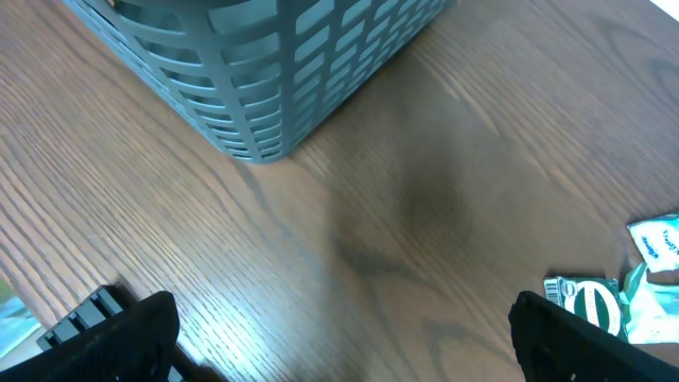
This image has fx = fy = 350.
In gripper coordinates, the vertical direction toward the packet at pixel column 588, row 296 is down.
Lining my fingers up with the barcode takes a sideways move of 209 millimeters to the right.
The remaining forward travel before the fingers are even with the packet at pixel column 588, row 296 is 180 millimeters.
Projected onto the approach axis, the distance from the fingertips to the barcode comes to 194 millimeters.
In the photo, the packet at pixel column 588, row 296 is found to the right of the gripper.
